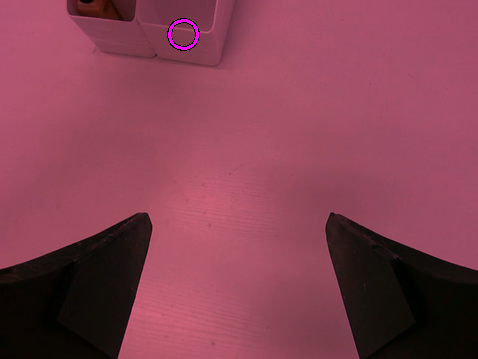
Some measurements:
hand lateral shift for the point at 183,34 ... 6.5 cm to the left
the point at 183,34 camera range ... 34.7 cm
